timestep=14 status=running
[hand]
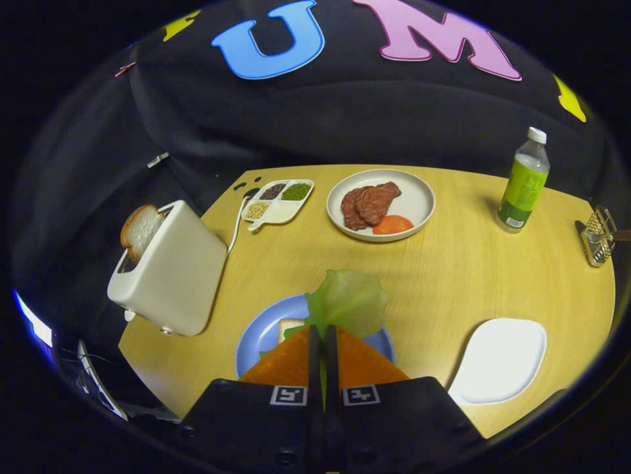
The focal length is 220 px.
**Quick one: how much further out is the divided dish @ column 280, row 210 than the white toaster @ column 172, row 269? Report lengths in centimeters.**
19

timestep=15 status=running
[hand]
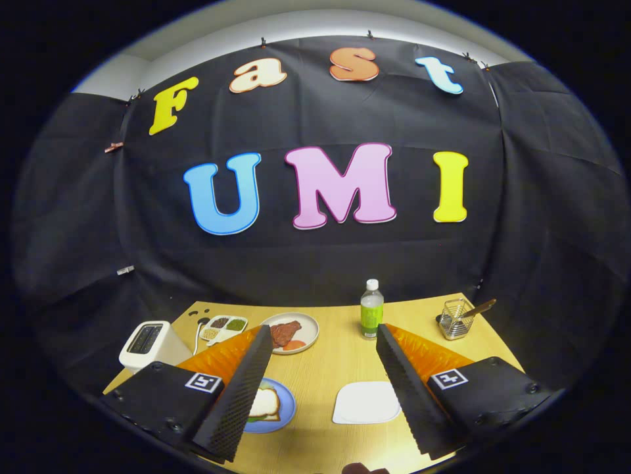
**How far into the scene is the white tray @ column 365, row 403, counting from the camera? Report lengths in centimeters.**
31

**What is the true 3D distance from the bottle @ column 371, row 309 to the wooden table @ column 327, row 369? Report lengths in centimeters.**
22

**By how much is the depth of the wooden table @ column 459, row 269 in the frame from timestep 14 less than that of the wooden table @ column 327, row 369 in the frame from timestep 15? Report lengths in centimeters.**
18

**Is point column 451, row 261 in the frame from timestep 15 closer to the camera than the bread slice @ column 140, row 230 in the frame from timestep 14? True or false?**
False

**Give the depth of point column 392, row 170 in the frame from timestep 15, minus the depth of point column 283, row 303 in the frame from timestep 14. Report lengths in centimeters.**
42

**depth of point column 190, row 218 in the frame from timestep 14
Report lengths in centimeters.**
33

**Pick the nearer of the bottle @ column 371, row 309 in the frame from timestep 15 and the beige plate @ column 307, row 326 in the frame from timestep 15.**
bottle

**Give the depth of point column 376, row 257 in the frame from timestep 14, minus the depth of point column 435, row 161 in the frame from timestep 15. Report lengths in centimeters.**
-34

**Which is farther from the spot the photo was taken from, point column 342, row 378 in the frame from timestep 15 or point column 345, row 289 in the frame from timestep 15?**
point column 345, row 289 in the frame from timestep 15

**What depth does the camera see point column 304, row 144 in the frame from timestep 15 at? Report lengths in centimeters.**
69

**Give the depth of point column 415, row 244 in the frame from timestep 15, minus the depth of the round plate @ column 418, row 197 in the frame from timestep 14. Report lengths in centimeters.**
36

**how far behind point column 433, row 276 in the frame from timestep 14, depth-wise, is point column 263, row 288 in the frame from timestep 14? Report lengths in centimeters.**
7

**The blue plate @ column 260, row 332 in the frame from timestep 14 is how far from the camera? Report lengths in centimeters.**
26

